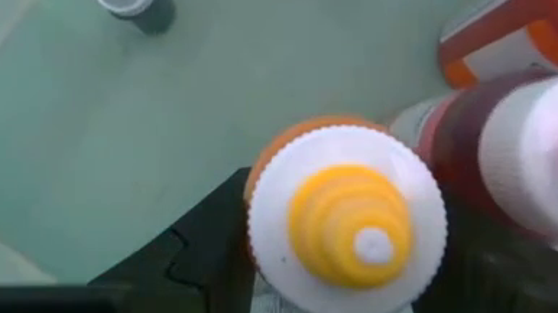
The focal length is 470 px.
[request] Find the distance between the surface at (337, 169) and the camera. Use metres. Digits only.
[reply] 0.070
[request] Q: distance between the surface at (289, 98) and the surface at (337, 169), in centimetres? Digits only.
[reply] 10.3
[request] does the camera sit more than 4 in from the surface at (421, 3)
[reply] yes
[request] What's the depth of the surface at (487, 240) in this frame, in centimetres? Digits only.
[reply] 7.1
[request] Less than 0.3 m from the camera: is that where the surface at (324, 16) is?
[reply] yes
